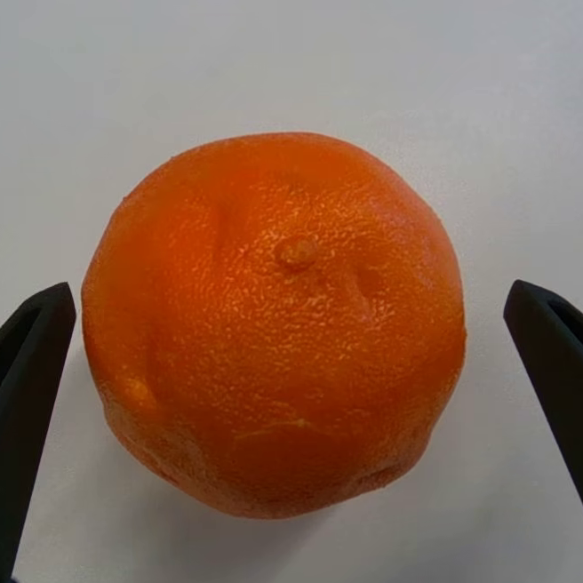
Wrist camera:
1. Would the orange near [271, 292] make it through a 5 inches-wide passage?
Yes
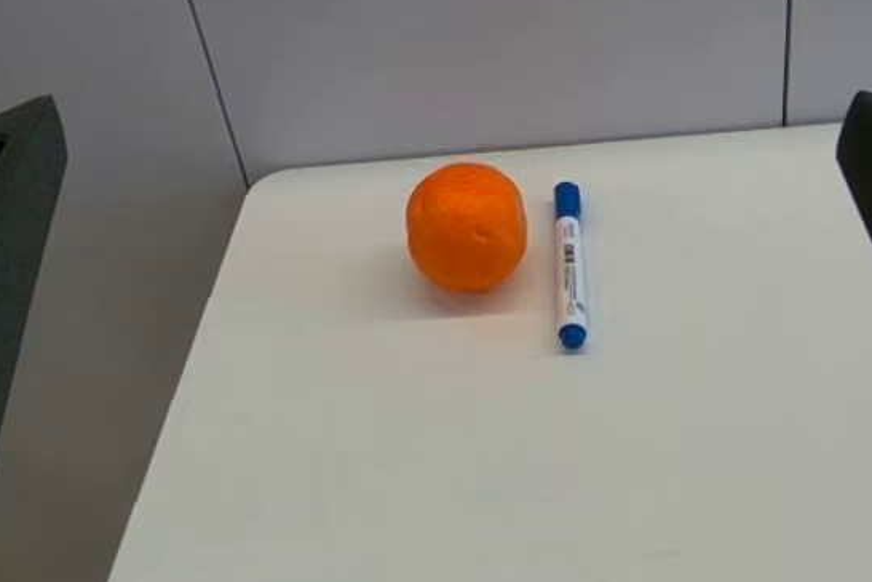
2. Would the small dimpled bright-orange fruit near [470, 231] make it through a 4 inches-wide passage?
Yes
